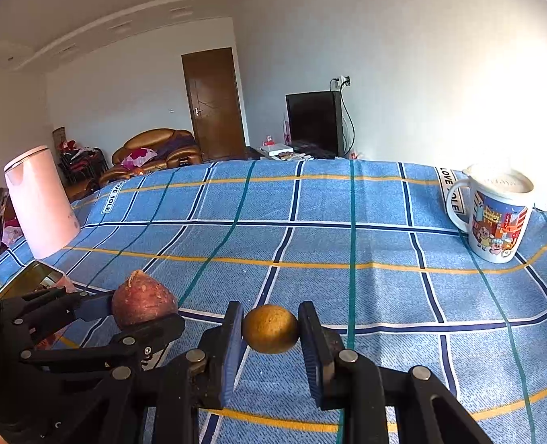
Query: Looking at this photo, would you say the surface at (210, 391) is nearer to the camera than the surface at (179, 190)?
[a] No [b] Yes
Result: [b] Yes
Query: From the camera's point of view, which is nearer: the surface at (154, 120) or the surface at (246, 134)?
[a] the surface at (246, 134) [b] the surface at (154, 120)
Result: [b] the surface at (154, 120)
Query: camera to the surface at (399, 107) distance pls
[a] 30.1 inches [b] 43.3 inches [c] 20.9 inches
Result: [b] 43.3 inches
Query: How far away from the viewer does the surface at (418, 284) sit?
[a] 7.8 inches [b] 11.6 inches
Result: [a] 7.8 inches
